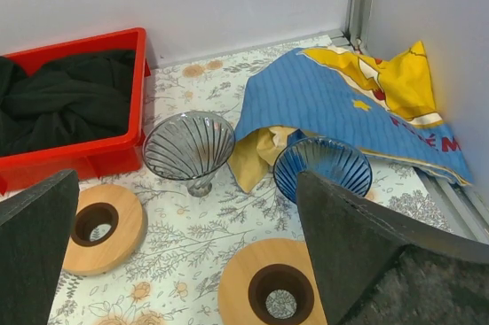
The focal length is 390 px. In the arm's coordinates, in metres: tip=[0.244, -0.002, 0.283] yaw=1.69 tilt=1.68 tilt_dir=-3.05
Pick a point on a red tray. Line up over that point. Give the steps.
Red tray: at (30, 173)
Going straight down, the gripper lands: below the picture
Offset right in the picture ~ -0.268 m
Offset up in the picture ~ 0.243 m
Picture right, in the arm's axes = (cos(yaw), sin(yaw)) = (cos(1.69), sin(1.69)) = (-0.119, 0.993)
Picture up, in the arm's axes = (-sin(yaw), cos(yaw)) = (-0.993, -0.119)
Move = offset right * picture right + offset up * picture up = -0.268 * (-0.119, 0.993) + 0.243 * (-0.993, -0.119) = (-0.209, -0.295) m
Target = tip + move = (0.244, -0.002) + (-0.209, -0.295) = (0.035, -0.297) m
Length of the move = sqrt((-0.209)**2 + (-0.295)**2) = 0.362 m
Lined up already (within 0.02 m)? 0.362 >= 0.02, so no
